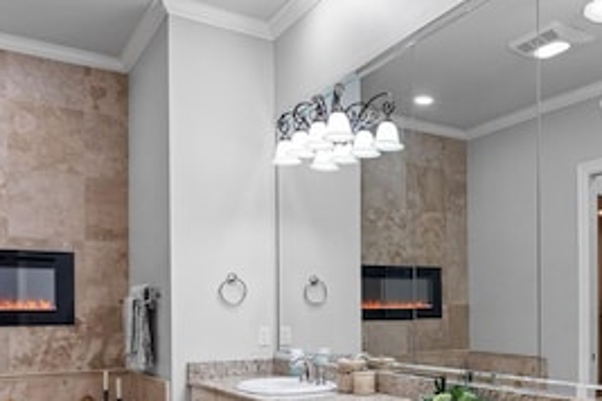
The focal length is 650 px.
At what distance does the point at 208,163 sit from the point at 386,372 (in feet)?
5.42

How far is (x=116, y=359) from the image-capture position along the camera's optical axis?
4.68m

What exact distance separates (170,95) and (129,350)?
5.03ft

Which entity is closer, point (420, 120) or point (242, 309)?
point (420, 120)

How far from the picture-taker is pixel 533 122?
2347mm

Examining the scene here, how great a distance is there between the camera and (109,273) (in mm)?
4764

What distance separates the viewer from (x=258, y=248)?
13.2 feet

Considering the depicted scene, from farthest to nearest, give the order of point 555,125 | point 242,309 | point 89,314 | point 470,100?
point 89,314 → point 242,309 → point 470,100 → point 555,125

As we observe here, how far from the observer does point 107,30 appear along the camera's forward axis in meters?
4.56

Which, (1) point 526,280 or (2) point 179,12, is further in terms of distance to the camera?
(2) point 179,12

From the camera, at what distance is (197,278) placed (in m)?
3.83

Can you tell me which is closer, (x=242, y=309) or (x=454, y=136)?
(x=454, y=136)

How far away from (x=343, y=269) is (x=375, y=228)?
1.24 ft

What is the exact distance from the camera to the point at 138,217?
457 cm

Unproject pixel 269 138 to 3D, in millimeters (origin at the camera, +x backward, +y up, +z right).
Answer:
(-4179, 355, -160)

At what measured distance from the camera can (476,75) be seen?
2649mm

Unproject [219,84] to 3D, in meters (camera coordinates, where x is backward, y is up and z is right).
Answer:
(-4.08, 0.64, -0.43)

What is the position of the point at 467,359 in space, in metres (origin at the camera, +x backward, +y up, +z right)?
(-2.54, -0.65, 0.69)

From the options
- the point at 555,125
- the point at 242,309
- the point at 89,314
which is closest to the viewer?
the point at 555,125

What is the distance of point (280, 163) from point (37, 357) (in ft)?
7.02

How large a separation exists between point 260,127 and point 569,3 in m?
2.29

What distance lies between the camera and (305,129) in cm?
370

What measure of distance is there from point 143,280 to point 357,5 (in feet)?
7.27
